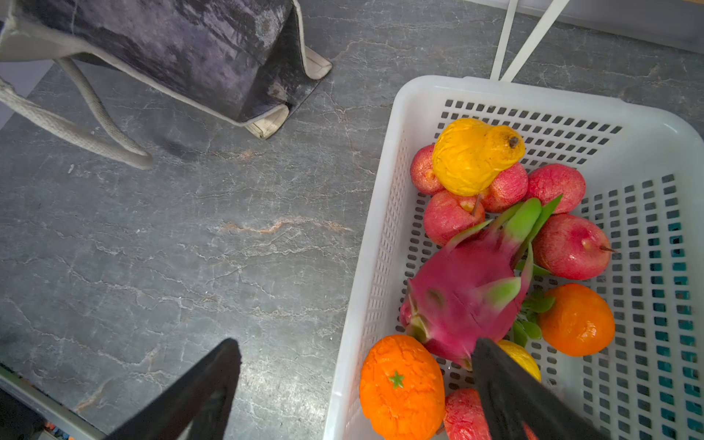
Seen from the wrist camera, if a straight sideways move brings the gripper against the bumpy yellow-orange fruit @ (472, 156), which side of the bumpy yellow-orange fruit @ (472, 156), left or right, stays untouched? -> right
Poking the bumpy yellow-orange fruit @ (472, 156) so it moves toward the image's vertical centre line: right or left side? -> right
